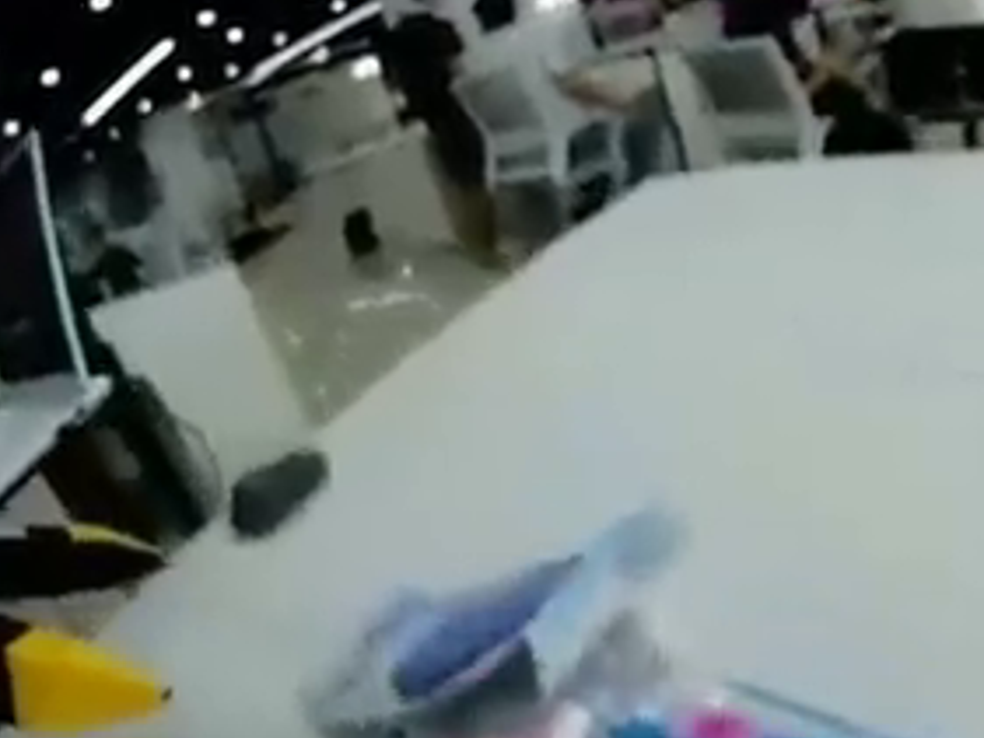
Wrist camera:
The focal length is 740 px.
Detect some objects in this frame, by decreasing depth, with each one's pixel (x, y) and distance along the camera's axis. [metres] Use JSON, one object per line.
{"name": "white office chair", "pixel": [733, 103], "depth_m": 2.327}
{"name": "black computer mouse", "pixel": [271, 494], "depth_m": 0.541}

